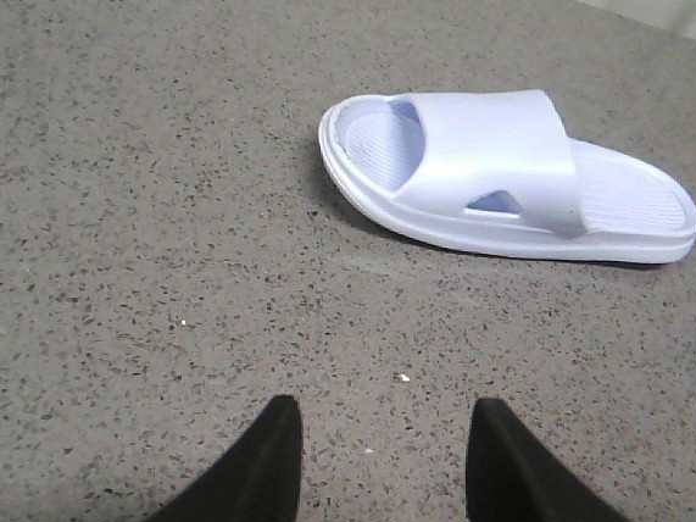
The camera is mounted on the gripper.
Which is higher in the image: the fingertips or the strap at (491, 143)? The strap at (491, 143).
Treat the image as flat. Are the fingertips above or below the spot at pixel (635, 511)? Above.
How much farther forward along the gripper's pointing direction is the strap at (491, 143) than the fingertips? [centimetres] 20.4 centimetres.
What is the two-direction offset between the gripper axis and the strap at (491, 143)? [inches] 2.1 inches to the right / 1.0 inches up.
